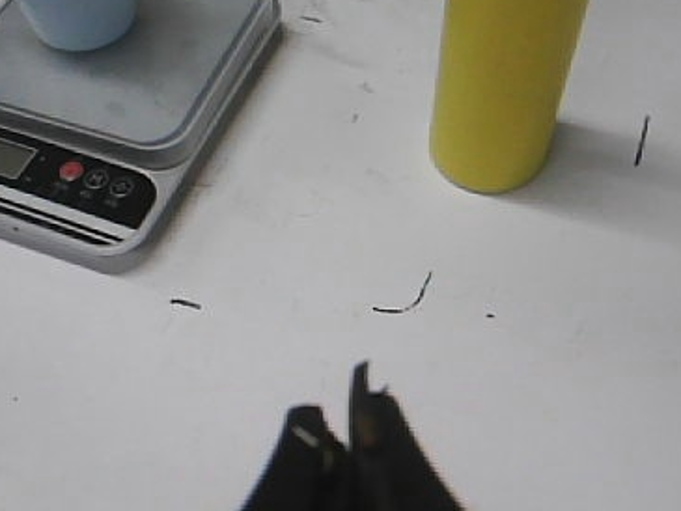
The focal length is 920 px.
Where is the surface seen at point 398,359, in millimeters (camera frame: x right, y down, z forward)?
(27, 49, 438)

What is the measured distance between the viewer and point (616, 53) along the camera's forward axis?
552 mm

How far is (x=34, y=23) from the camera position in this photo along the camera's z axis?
48.2 centimetres

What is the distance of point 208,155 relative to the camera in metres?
0.504

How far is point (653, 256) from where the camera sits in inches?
18.52

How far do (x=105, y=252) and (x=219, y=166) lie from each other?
0.086 m

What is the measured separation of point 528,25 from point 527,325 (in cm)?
14.5

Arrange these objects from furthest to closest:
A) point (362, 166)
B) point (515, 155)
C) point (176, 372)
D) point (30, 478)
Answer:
point (362, 166) → point (515, 155) → point (176, 372) → point (30, 478)

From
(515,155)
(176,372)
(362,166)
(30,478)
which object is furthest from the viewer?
(362,166)

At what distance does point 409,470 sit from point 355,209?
39.5cm

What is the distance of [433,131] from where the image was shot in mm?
485

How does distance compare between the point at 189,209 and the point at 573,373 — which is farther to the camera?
the point at 189,209

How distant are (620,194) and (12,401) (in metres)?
0.323

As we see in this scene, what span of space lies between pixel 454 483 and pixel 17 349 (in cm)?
21.2

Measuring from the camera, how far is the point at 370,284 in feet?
1.510

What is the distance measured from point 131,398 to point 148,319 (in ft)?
0.135

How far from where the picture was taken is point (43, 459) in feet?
1.338

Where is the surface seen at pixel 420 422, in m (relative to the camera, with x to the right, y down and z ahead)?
(0.036, 0.075, 0.420)

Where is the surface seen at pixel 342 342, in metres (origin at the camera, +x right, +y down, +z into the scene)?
(0.001, 0.042, 0.442)

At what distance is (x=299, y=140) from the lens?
51.2cm

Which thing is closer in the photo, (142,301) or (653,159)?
(142,301)

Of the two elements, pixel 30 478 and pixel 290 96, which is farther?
pixel 290 96

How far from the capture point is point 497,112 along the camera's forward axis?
1.440 ft
